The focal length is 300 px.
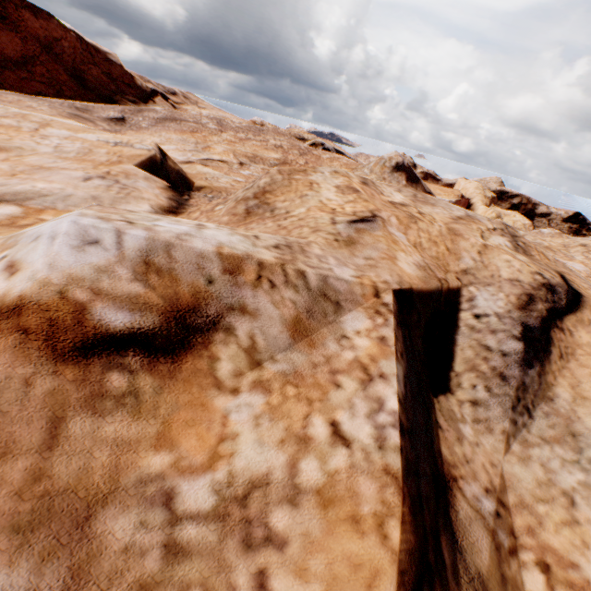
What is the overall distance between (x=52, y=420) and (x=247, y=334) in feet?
5.76

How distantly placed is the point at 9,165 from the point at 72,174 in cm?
113

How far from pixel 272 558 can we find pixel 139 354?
1949mm

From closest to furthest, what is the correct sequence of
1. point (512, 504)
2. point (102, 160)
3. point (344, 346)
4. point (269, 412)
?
1. point (269, 412)
2. point (344, 346)
3. point (512, 504)
4. point (102, 160)

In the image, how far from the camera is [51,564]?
184 centimetres

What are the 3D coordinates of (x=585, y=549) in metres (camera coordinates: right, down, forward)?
(3.33, 2.92, 3.39)

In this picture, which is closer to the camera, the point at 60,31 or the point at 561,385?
the point at 561,385

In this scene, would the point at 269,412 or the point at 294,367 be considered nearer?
the point at 269,412

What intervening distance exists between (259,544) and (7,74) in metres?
34.6

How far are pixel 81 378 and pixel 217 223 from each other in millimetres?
4590

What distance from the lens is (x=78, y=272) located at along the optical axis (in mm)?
2895

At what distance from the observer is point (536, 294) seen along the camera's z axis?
5.60 m

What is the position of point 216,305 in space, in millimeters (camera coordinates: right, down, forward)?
(-882, 108, 3301)

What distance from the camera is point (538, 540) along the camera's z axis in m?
3.37

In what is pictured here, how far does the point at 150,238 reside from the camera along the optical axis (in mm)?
3348

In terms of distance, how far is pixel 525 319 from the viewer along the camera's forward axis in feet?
17.0

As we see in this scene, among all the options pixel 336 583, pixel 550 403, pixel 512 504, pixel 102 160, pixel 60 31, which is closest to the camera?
pixel 336 583

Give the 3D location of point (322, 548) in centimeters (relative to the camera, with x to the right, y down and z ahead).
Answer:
(19, 177, 206)

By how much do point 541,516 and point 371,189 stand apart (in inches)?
264

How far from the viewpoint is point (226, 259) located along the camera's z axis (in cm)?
355

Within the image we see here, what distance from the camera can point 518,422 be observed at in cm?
434

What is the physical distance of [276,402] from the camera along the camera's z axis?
2.87 m

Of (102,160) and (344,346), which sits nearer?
(344,346)
